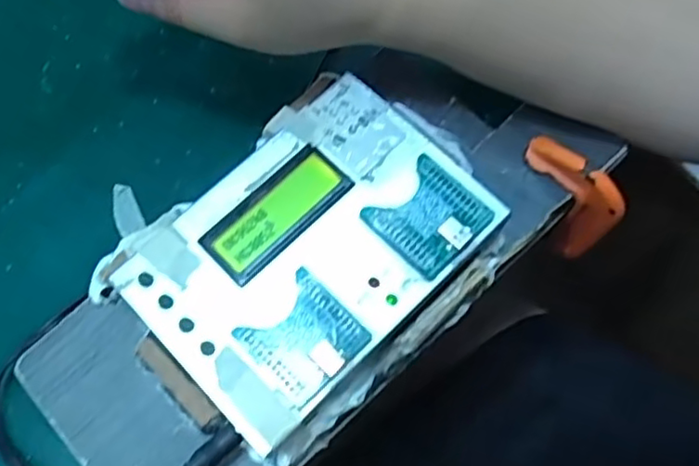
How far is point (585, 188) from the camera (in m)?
0.319
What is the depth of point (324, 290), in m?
0.274
